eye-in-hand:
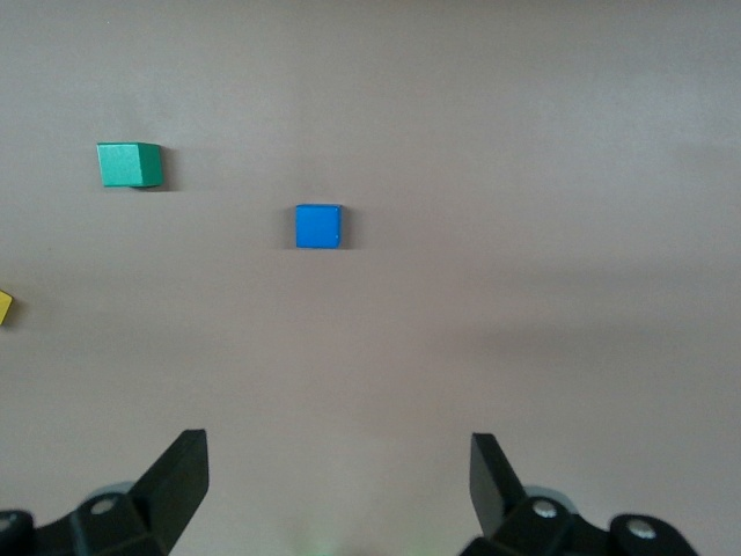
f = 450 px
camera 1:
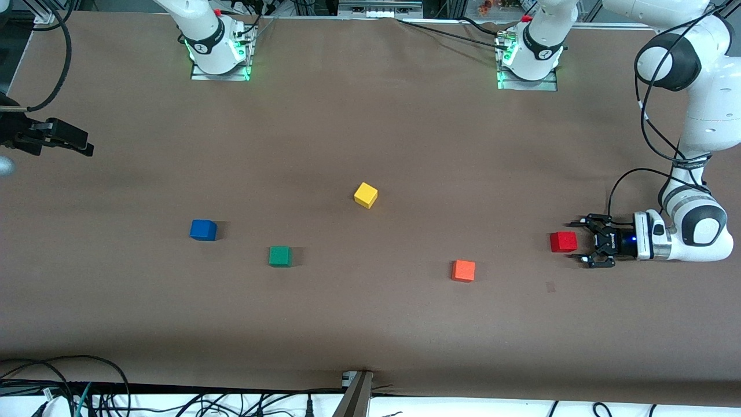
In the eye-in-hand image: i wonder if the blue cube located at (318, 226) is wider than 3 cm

yes

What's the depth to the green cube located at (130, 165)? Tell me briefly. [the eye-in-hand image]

Looks like 51.0 cm.

